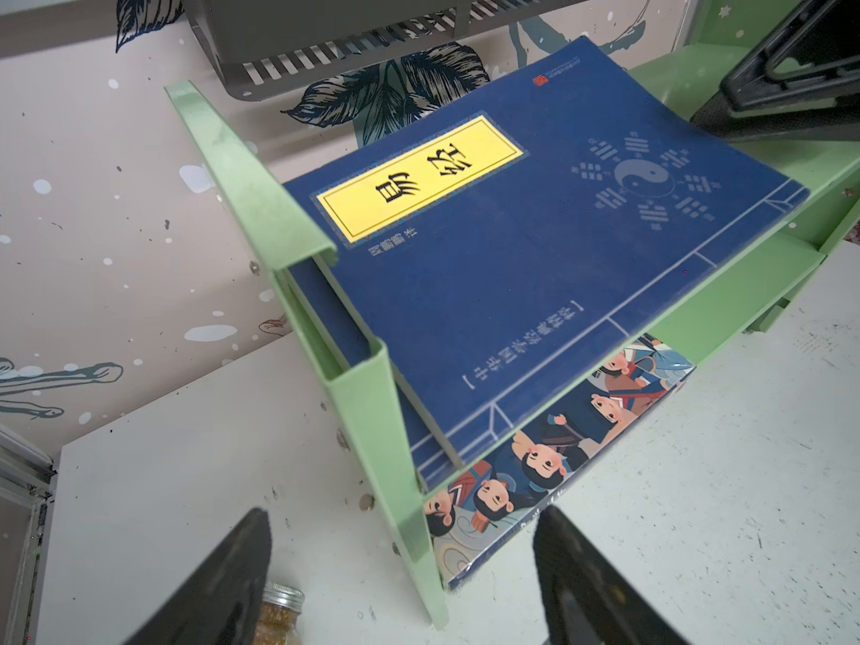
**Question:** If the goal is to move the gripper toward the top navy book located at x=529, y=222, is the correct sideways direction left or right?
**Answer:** Right.

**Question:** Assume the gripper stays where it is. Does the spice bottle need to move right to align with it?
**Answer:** Yes.

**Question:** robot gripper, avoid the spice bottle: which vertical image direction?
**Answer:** Up.

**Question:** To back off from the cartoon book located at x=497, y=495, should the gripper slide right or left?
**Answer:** Left.

